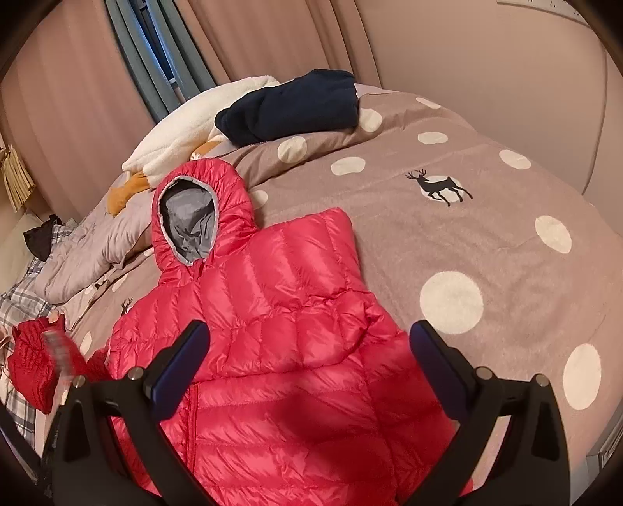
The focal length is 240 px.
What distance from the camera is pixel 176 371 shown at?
7.2 cm

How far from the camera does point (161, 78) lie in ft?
2.453

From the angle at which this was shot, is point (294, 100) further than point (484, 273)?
Yes

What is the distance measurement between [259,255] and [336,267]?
84 mm

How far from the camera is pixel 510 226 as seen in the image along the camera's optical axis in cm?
22.0

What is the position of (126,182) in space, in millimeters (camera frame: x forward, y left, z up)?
(544, 570, 220)

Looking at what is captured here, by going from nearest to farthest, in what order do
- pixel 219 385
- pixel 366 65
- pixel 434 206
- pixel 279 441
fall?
pixel 279 441, pixel 219 385, pixel 434 206, pixel 366 65

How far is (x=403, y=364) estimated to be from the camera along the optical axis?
0.158 m

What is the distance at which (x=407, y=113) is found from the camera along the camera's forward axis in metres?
0.452

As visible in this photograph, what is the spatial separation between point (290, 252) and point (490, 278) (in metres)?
0.210

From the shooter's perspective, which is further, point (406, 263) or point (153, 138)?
point (153, 138)

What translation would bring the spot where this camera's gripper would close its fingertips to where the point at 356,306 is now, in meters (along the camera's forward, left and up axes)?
(0.061, -0.034, -0.006)

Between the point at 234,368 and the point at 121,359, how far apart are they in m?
0.178

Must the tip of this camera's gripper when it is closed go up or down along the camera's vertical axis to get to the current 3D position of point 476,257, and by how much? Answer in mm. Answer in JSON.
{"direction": "up", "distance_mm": 33}

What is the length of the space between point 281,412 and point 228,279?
0.488 feet

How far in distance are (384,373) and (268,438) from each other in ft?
0.346

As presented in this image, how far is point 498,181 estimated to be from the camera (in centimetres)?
26.8

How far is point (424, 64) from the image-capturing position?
724 millimetres

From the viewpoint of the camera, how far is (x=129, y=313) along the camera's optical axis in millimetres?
263

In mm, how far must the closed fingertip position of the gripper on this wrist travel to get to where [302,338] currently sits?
74

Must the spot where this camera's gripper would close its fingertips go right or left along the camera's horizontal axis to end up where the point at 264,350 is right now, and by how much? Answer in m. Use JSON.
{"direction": "left", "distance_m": 0.043}

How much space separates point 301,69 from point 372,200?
107.3 cm

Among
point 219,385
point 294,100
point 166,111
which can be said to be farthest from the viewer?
point 166,111

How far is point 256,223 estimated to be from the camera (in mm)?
383

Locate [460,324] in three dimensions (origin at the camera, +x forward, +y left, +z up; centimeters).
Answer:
(18.2, -13.5, -6.4)

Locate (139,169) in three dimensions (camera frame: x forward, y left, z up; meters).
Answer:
(0.524, 0.499, 0.245)

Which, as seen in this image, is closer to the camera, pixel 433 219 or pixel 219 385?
pixel 219 385
